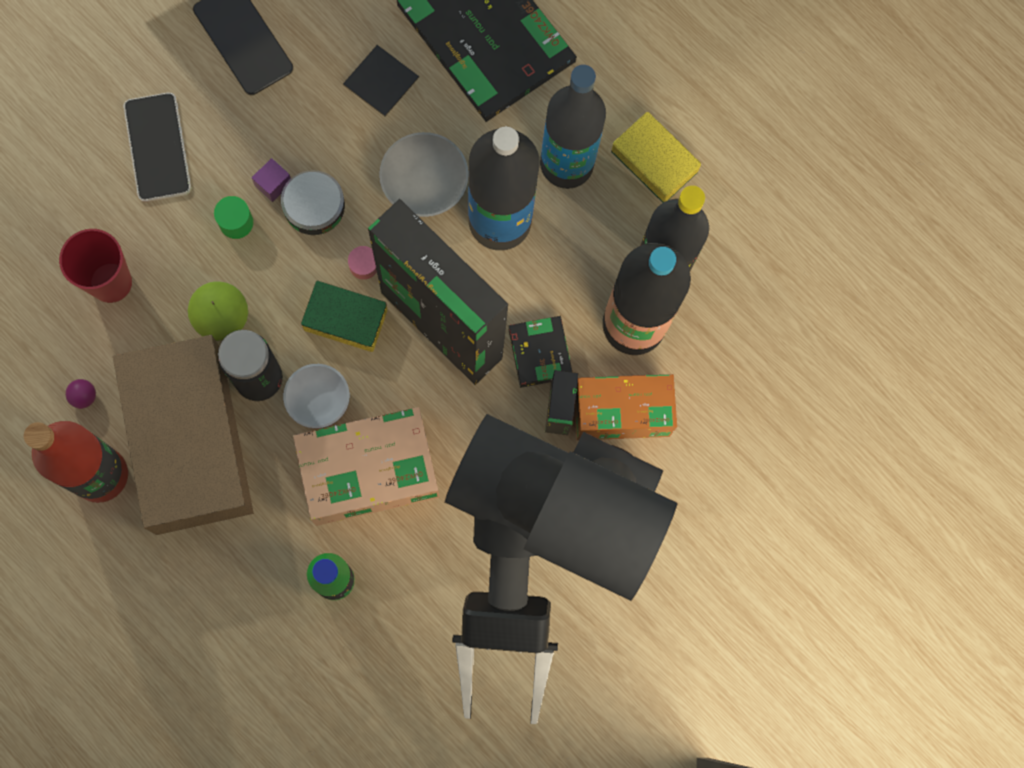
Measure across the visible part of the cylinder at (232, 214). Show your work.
Real span ≈ 5.7 cm
Endpoints: (224, 197), (243, 236)
Span in the image = sqrt((243 - 224)^2 + (236 - 197)^2) = 43 px
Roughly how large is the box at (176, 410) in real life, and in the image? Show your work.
Real span ≈ 23.8 cm
Endpoints: (164, 345), (199, 525)
Span in the image = sqrt((199 - 164)^2 + (525 - 345)^2) = 183 px
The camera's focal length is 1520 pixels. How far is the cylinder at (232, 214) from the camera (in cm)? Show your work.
Depth = focal length * real span / span in the image = 1520 * 5.7 / 43 = 201.5 cm
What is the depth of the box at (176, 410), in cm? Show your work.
Depth = focal length * real span / span in the image = 1520 * 23.8 / 183 = 197.7 cm
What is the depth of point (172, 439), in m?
1.939
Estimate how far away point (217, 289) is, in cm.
200.0
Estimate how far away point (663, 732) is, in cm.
196.7
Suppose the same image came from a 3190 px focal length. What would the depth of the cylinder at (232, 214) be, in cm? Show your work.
Depth = focal length * real span / span in the image = 3190 * 5.7 / 43 = 422.9 cm
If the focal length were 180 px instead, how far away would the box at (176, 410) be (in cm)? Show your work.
Depth = focal length * real span / span in the image = 180 * 23.8 / 183 = 23.4 cm
